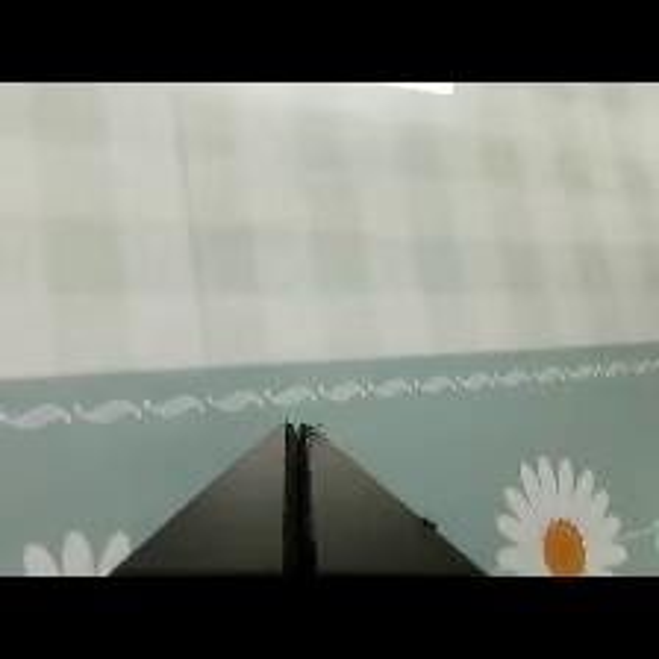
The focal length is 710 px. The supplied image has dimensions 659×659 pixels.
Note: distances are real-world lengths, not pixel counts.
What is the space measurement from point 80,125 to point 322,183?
14.9 centimetres

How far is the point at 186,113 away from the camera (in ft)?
1.35

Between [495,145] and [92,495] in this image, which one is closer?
[92,495]

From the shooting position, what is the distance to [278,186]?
1.413 ft

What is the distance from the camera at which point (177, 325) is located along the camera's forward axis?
38.2cm

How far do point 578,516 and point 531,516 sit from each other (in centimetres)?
4.5

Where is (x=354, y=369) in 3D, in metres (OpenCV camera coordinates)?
(0.029, 0.017, 0.432)

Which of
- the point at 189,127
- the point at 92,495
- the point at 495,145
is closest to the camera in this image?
the point at 92,495

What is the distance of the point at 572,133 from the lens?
22.94 inches

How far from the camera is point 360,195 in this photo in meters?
0.46

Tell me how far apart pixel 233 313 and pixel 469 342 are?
0.17 m

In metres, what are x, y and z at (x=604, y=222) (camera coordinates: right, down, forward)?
(0.244, -0.098, 0.580)

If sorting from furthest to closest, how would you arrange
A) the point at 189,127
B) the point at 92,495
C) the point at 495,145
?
the point at 495,145 → the point at 189,127 → the point at 92,495

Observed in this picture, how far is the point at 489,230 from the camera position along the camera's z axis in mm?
512

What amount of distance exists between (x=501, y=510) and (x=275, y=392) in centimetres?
17.7

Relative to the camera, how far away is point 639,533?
0.52 m

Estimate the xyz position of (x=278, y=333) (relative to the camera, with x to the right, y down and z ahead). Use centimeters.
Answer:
(-1.7, -0.4, 41.1)

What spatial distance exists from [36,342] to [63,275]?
0.04 meters

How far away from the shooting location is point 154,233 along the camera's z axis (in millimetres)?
386

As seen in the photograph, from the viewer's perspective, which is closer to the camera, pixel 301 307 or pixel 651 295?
pixel 301 307

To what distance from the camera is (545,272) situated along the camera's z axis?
1.748 feet

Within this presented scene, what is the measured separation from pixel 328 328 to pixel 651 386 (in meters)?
0.30

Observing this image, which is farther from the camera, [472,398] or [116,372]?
[472,398]
